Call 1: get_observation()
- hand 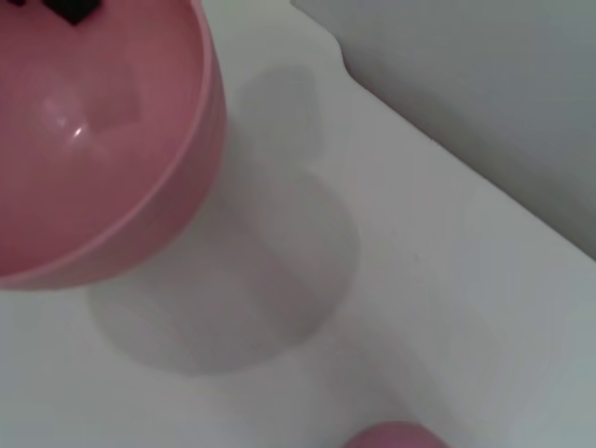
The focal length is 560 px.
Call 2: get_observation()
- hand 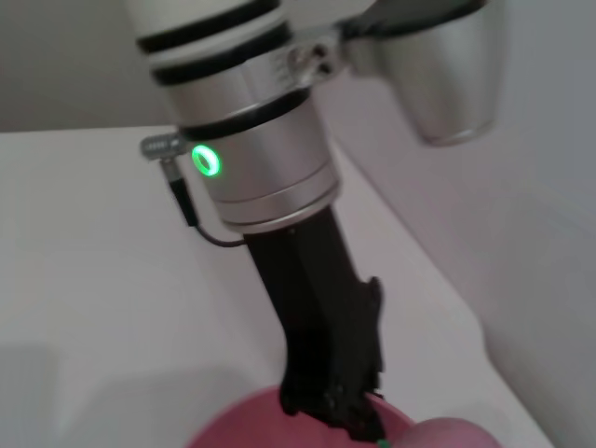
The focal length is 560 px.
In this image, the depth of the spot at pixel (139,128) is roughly 71.7 cm.
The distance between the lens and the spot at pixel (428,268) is 61.2 cm.
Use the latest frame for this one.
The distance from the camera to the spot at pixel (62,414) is 41.4 cm.
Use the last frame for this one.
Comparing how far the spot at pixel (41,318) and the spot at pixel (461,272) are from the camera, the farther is the spot at pixel (461,272).
